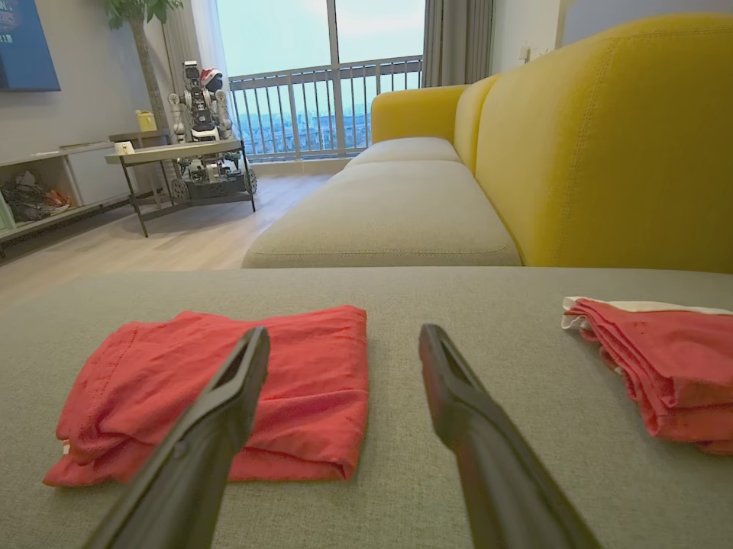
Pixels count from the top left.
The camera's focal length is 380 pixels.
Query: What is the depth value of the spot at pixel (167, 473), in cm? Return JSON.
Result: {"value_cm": 6.0}
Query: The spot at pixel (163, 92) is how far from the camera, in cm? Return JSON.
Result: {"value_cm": 327.8}
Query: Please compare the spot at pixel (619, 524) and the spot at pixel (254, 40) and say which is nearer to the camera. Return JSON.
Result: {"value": "spot at pixel (619, 524)"}
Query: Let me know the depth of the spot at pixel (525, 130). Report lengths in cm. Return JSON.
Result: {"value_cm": 82.5}
